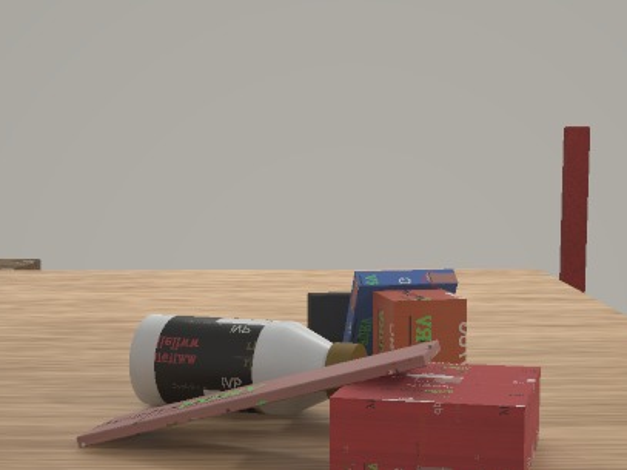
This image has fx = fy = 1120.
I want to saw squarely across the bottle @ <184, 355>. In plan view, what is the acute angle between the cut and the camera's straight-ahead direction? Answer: ~22°.
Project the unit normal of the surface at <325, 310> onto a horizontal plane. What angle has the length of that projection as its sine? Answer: ~90°.
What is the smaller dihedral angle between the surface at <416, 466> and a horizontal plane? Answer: ~90°.
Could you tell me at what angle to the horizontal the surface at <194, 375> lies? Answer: ~86°.
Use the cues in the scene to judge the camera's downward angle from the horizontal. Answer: ~4°.
